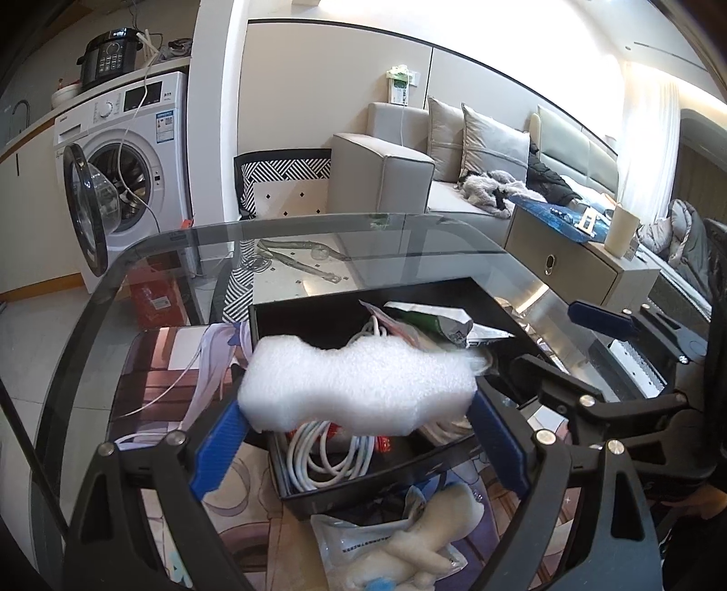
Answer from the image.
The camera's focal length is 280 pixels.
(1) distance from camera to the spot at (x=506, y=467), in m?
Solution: 0.065 metres.
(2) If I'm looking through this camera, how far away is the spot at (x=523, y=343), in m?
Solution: 0.175 metres.
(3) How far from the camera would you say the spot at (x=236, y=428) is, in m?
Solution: 0.085 metres.
